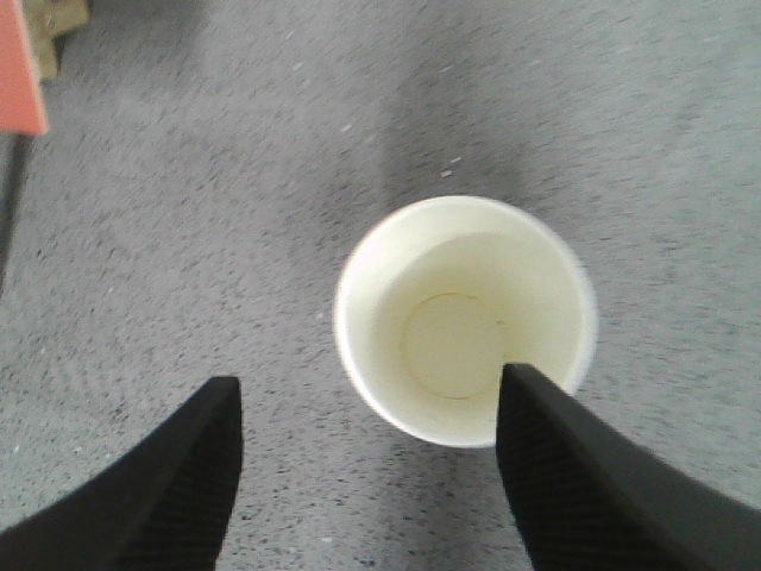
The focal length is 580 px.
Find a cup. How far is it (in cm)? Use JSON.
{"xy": [460, 286], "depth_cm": 31.1}
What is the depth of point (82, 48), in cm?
41.3
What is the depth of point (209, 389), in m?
0.10
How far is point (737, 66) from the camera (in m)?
0.35
